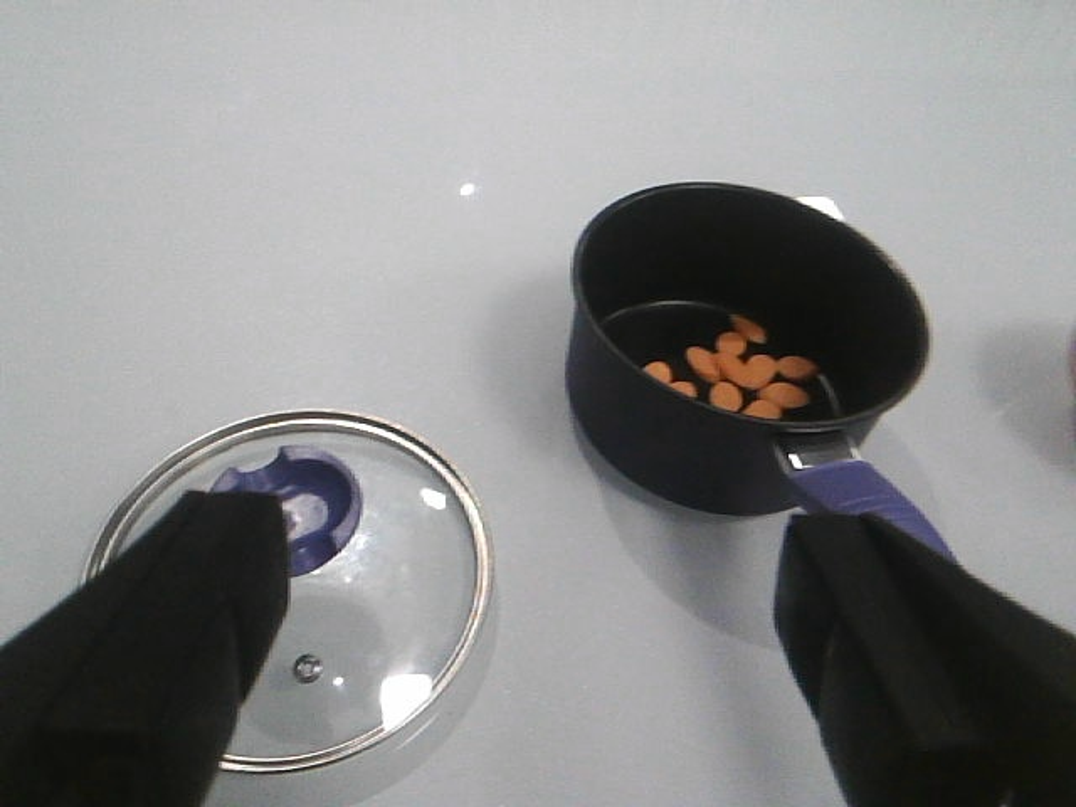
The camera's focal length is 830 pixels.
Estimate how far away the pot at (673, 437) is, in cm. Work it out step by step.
Actual size ~ 15.0 cm
Edge pixels: (574, 323), (915, 381)
Size in pixels = sqrt((915 - 574)**2 + (381 - 323)**2) = 346 px
Depth = focal length * actual size / size in pixels = 830 * 15.0 / 346 = 36.0 cm
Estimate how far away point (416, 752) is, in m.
0.33
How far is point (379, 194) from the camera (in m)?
0.56
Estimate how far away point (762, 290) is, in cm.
48.5
